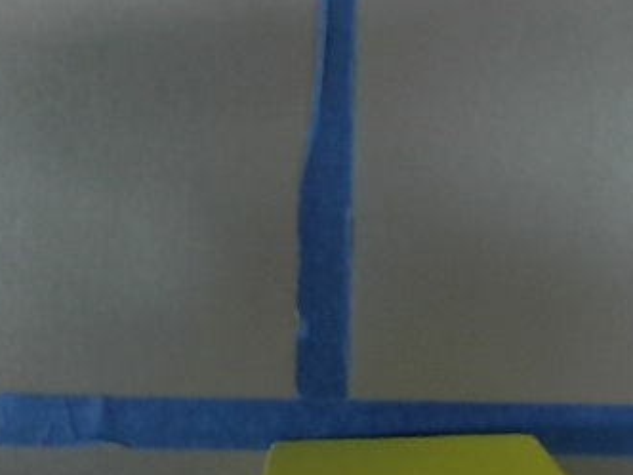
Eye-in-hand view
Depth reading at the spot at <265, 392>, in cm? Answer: I'd say 17.0 cm.
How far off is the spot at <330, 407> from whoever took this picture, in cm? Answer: Close to 17.1 cm.
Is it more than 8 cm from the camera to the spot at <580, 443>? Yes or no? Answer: yes
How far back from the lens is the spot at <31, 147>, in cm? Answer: 16.8 cm.
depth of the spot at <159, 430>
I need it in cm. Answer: Close to 17.1 cm.
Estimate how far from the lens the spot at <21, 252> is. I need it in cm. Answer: It's roughly 16.9 cm from the lens.
